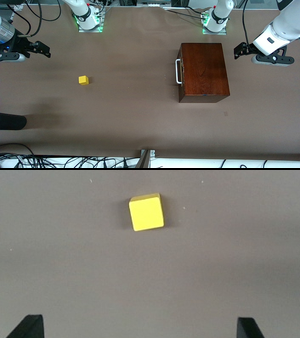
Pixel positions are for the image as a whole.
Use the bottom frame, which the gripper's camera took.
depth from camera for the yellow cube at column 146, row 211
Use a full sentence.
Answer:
Looking through the camera, the yellow cube at column 146, row 211 is about 53.0 centimeters away.
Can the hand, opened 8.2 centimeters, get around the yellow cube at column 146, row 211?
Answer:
yes
